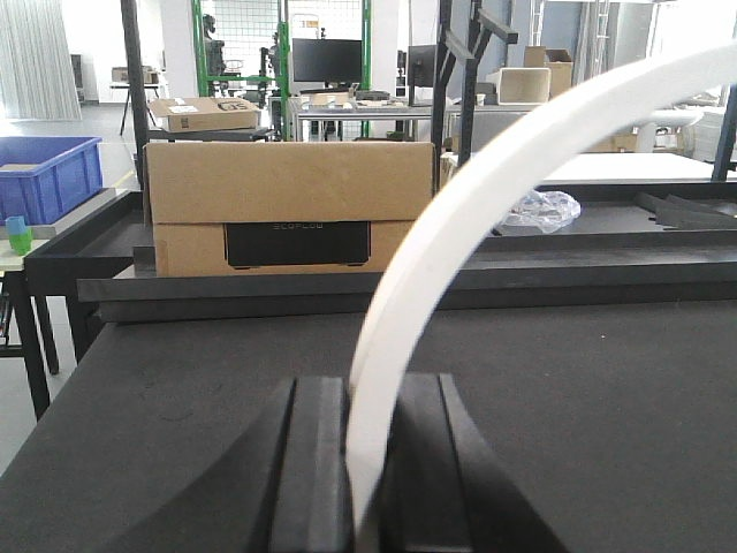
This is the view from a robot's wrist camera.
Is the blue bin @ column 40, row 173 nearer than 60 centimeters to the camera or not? No.
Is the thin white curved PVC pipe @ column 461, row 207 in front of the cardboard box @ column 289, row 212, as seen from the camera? Yes.
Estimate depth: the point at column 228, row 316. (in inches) It's 37.0 inches away.
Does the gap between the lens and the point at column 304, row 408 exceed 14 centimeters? No.
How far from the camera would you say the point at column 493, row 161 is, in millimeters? About 84 millimeters from the camera.
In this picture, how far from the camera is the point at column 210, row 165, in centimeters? The camera is 88.0 centimeters from the point at column 210, row 165.
